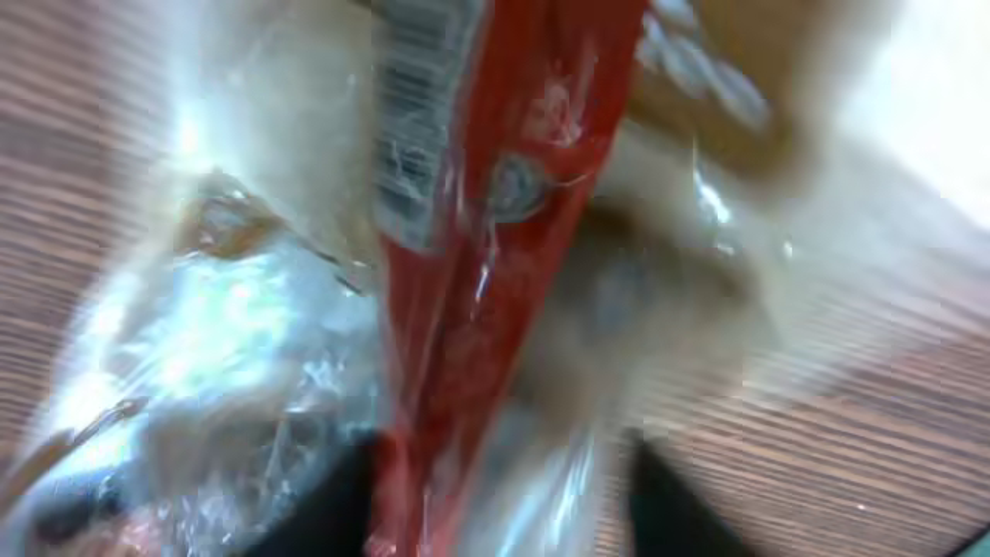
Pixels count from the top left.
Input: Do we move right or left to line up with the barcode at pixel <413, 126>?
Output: From what I can see, left.
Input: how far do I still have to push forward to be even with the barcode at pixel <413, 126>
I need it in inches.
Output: Around 1.5 in to go.
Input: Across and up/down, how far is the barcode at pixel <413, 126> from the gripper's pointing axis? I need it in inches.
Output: Move 0.7 in left and 2.2 in up.
